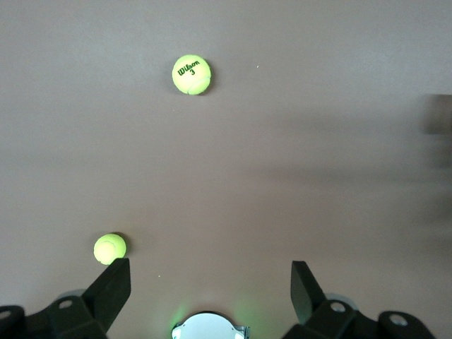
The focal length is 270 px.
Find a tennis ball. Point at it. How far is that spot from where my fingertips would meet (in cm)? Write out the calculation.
Where the fingertips would meet: pixel (211, 276), depth ≈ 16.4 cm
Tennis ball: pixel (192, 74), depth ≈ 46.6 cm
Forward = object depth - fingertip depth = 46.6 - 16.4 = 30.2 cm
Right of the fingertips ≈ -5.1 cm
Down from the fingertips ≈ -23.0 cm
Distance = sqrt(forward^2 + right^2 + down^2) = sqrt(30.2^2 + (-5.1)^2 + (-23.0)^2) = 38.3 cm
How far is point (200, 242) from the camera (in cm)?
63.3
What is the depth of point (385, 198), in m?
0.590
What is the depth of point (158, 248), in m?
0.642
